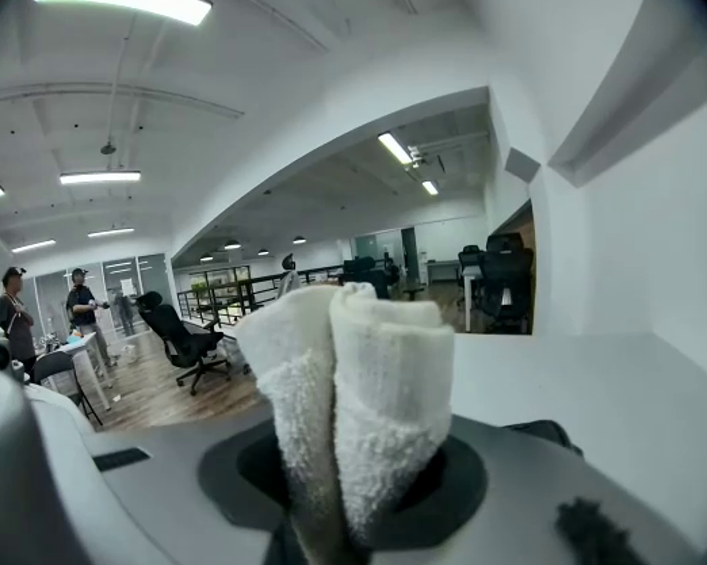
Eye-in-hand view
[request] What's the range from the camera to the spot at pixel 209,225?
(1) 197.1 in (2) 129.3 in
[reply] 2
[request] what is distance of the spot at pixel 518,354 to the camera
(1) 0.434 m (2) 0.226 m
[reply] 1
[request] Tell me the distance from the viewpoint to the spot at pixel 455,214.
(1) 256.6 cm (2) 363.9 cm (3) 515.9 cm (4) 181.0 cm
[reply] 3
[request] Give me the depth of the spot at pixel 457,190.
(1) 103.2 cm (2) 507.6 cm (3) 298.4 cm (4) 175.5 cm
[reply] 2
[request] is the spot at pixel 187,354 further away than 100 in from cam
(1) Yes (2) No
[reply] 2
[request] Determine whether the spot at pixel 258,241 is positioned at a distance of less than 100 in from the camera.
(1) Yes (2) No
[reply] 2
